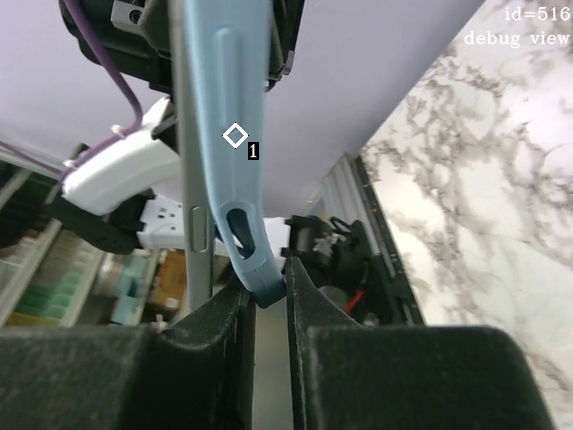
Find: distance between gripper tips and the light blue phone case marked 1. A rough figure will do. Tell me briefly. The distance from the fingertips to the light blue phone case marked 1 is 8 centimetres.
